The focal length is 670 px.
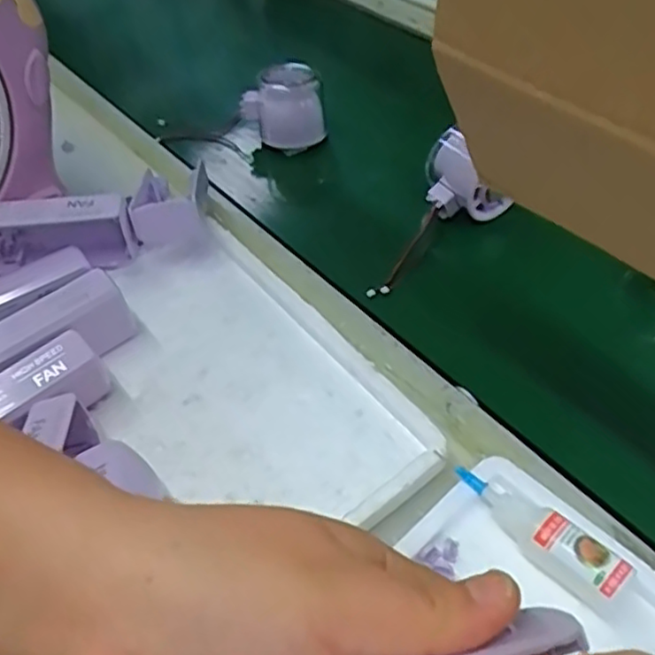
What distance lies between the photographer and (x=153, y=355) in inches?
16.27

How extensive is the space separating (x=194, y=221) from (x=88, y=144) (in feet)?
0.589

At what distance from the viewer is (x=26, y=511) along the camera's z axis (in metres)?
0.189

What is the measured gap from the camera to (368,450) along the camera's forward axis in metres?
0.360

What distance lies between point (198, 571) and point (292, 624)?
27 millimetres

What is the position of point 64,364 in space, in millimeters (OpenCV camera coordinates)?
(-139, 19, 352)

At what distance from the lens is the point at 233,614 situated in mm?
163

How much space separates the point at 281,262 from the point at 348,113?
3.313 feet

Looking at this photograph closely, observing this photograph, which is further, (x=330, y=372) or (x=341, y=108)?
(x=341, y=108)

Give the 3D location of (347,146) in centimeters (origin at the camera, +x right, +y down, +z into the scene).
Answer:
(4.4, -40.3, 148.8)

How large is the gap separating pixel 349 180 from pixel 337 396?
124.5cm

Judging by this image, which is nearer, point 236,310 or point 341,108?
point 236,310

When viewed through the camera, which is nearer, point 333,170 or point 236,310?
point 236,310

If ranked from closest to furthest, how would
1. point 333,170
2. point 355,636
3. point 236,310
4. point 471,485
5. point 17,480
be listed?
point 355,636 < point 17,480 < point 471,485 < point 236,310 < point 333,170

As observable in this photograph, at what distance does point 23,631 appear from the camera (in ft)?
0.596

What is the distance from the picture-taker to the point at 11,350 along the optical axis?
366mm

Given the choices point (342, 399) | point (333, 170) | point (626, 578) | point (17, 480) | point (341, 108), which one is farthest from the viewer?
point (333, 170)

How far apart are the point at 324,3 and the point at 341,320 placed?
0.862 m

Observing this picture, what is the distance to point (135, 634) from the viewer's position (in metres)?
0.169

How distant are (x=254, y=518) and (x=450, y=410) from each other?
0.230 meters

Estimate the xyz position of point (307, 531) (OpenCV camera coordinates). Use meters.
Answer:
(-0.005, 0.056, 0.182)

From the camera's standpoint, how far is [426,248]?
19.44 inches

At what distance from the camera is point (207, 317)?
0.427 m
